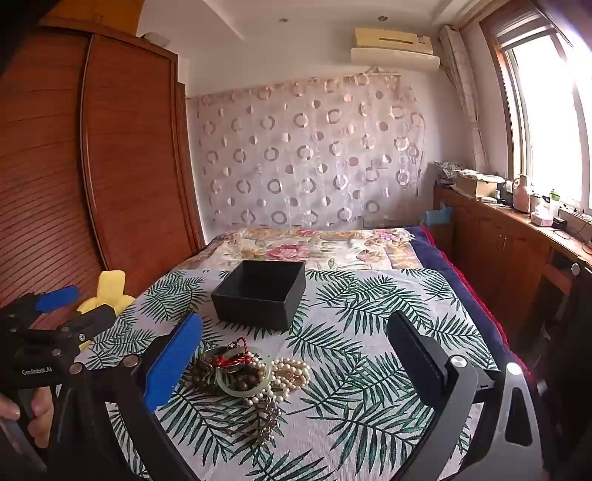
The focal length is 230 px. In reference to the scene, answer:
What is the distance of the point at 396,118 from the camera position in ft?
5.651

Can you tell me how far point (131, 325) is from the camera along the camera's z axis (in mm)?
353

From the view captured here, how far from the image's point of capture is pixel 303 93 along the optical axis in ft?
5.844

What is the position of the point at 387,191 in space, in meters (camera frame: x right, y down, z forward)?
(0.883, -0.552, 2.005)

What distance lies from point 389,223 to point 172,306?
2111mm

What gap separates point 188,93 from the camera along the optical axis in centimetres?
188.1

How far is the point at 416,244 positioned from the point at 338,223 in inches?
42.00

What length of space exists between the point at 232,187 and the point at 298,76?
1.329 m

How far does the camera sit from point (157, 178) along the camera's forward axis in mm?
1079

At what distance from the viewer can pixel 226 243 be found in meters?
1.415

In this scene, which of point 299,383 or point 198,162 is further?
point 198,162

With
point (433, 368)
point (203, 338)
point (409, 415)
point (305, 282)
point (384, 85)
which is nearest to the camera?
point (433, 368)

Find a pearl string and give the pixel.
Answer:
(292, 372)

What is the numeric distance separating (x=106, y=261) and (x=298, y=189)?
176.7cm

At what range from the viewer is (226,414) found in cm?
20.3

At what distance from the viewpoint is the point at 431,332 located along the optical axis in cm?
28.2

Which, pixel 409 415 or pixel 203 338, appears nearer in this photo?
pixel 409 415

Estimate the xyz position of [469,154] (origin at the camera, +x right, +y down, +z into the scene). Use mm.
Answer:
(1612, -873, 1503)
